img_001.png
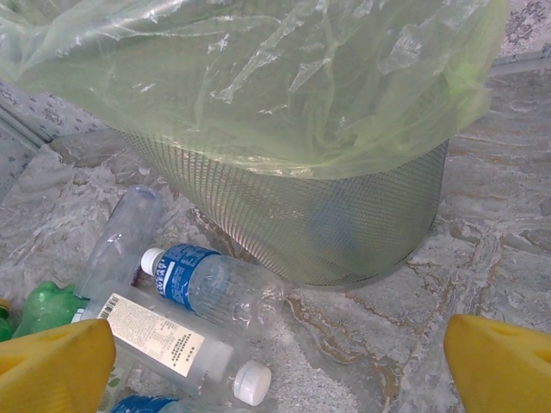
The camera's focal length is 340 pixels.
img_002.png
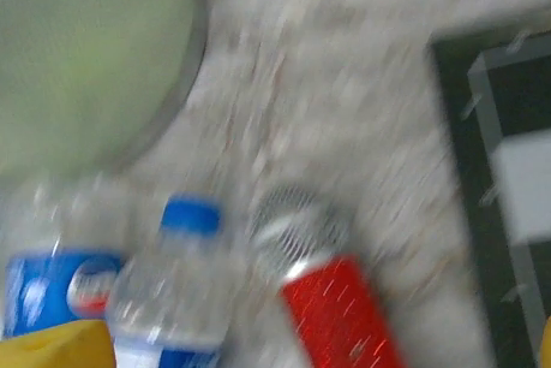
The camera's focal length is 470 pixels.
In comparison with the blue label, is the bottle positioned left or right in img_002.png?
right
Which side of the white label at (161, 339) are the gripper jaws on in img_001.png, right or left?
right
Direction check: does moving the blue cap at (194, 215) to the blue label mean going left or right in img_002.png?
left
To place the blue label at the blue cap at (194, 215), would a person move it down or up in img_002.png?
up
